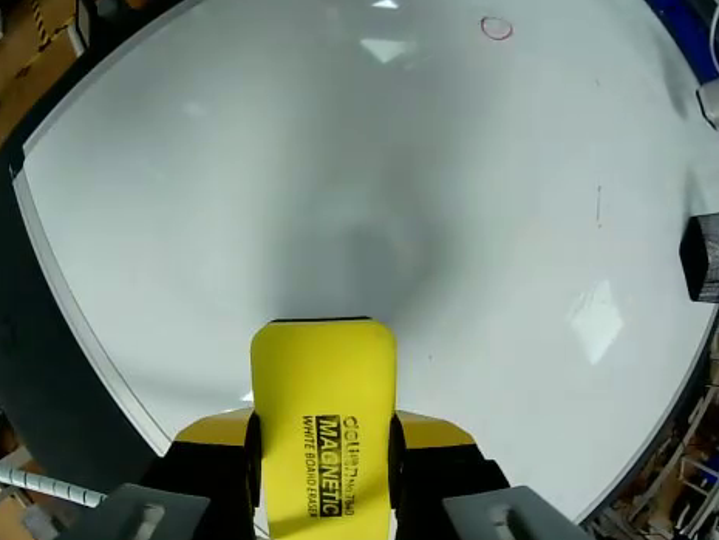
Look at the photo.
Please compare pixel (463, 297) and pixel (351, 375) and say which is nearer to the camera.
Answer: It looks like pixel (351, 375) is nearer.
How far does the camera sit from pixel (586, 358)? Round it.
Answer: Maybe 0.19 m.
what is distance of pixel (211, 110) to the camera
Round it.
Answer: Looks like 0.16 m.
